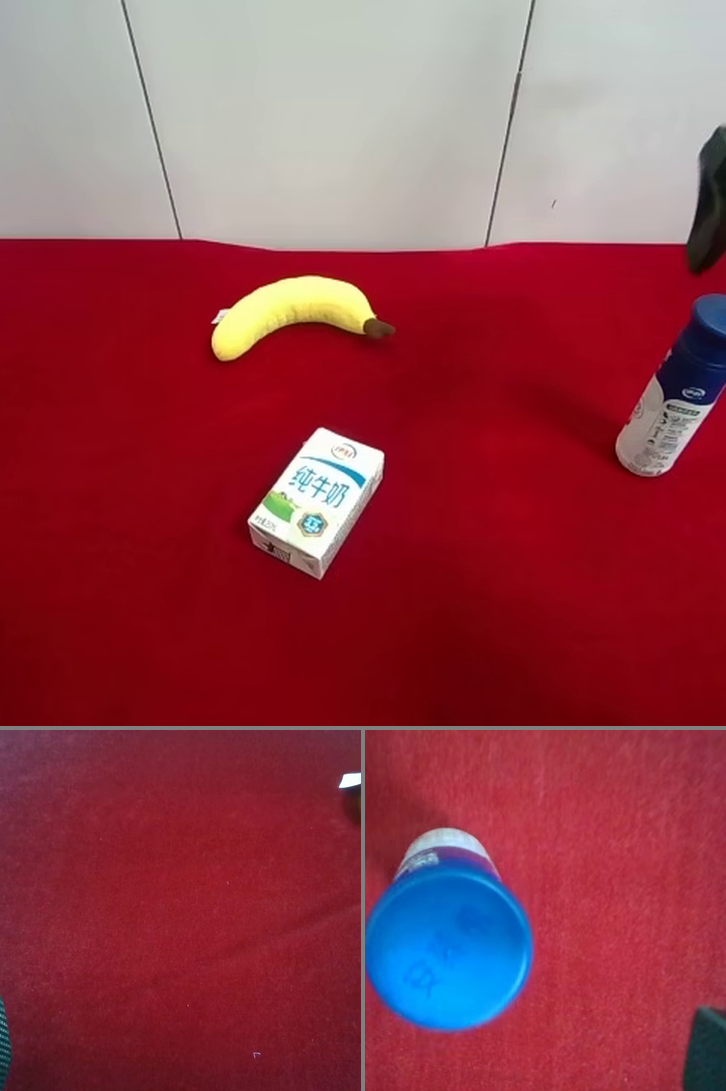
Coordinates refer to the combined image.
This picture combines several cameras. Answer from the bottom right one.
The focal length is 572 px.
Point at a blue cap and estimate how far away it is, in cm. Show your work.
Location: (446, 949)
Opposite edges: (389, 888), (508, 1006)
Size in the image = √((508 − 389)² + (1006 − 888)²) = 168 px
Actual size ≈ 4.9 cm
Depth = focal length × actual size ÷ size in the image = 572 × 4.9 ÷ 168 = 16.7 cm
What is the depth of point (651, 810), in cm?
34.3
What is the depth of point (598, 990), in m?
0.37
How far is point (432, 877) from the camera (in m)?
0.16
